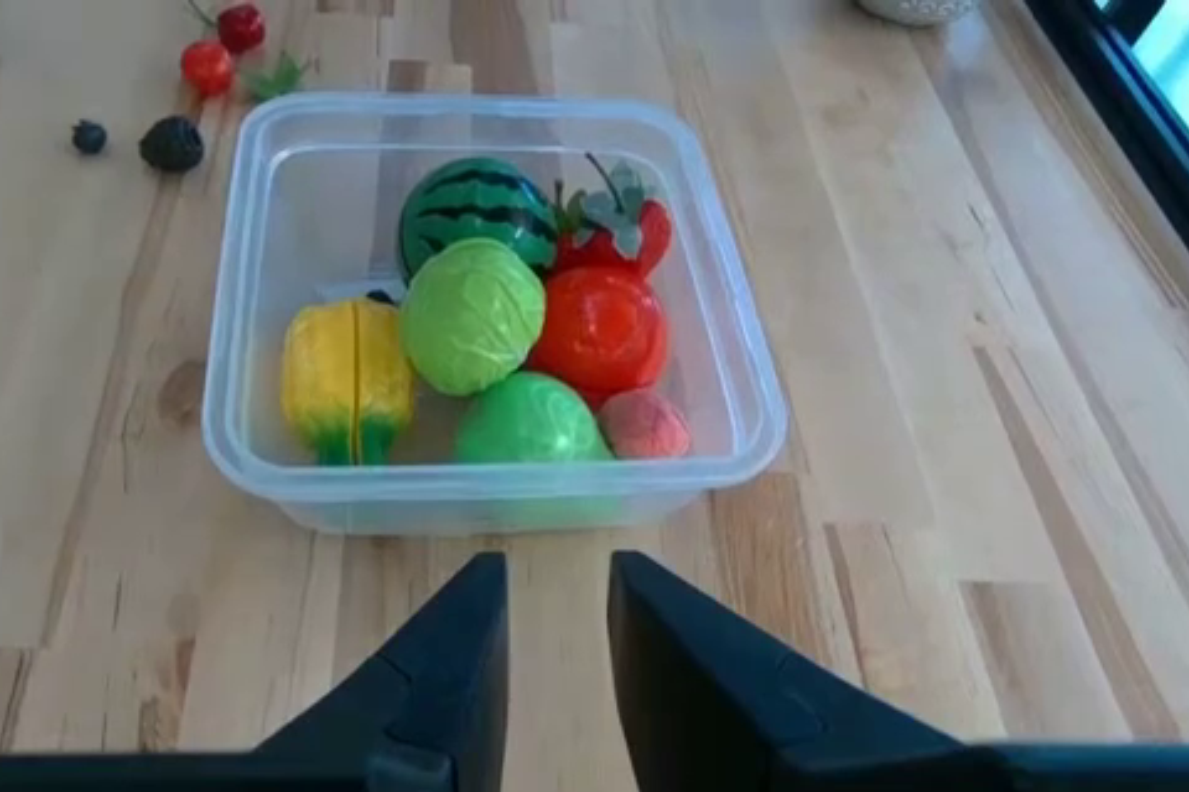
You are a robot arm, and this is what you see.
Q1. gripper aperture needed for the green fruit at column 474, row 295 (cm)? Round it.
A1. Something like 5 centimetres.

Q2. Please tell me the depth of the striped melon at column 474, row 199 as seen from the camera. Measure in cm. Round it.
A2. 29 centimetres.

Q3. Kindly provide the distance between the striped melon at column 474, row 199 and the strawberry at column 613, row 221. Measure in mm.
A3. I get 53 millimetres.

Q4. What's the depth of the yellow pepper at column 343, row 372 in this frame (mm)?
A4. Around 268 millimetres.

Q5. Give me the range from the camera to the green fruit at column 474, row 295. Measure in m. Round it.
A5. About 0.26 metres.

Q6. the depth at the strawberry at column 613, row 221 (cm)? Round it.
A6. About 30 centimetres.

